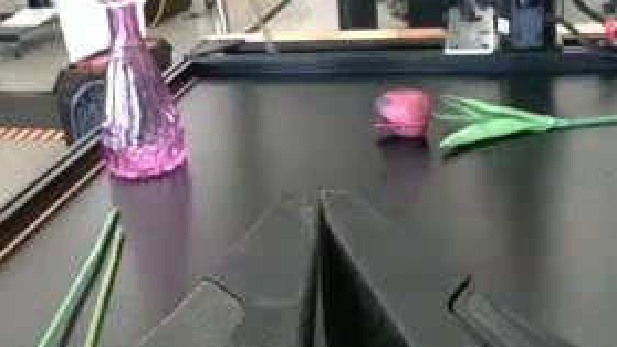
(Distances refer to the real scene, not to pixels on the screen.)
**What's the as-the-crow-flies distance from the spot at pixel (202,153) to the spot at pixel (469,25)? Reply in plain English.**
I get 36.8 cm.

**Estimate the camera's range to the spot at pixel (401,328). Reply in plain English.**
Estimated at 6.6 cm.

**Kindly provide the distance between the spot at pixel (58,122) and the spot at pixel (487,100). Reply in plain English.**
275.7 cm

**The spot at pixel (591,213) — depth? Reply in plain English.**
Close to 47.6 cm.

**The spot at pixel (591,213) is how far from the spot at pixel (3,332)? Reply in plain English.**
Roughly 36.7 cm in a straight line.

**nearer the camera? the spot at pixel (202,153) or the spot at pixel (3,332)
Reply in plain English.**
Going with the spot at pixel (3,332).

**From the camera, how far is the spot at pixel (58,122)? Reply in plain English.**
The camera is 310.0 cm from the spot at pixel (58,122).

